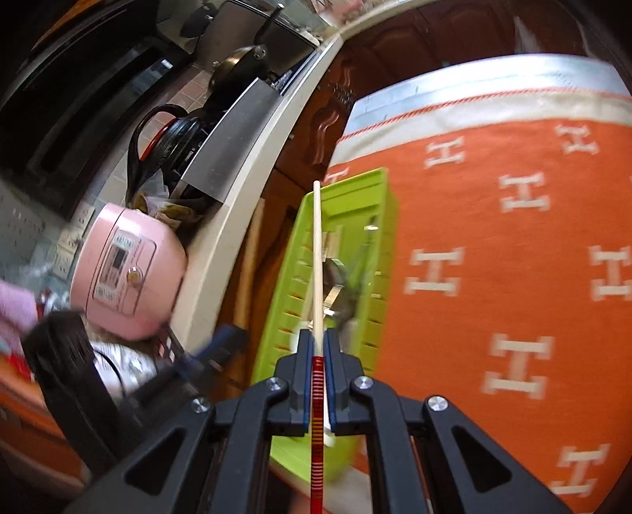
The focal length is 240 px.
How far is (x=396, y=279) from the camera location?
0.221 m

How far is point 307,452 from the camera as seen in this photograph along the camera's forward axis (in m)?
0.193

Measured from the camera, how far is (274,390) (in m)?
0.076

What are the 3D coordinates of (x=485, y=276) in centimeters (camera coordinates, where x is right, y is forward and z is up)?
(13.6, 16.1, -0.3)

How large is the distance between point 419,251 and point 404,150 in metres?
0.155

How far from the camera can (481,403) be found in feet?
0.412

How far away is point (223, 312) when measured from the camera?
13.66 inches

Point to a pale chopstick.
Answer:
(316,253)

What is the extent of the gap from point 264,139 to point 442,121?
314mm

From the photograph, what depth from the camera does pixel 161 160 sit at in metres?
0.417

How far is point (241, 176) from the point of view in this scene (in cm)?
37.9

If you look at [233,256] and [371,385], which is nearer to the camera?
[371,385]

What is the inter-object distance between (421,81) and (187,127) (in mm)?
526

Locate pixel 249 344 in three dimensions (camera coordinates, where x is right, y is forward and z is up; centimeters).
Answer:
(-11.2, 38.3, -12.2)

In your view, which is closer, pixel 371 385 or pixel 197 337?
pixel 371 385

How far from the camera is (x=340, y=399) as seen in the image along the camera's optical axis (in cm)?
7.4

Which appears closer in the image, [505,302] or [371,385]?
[371,385]

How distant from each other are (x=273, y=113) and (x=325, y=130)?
0.142m
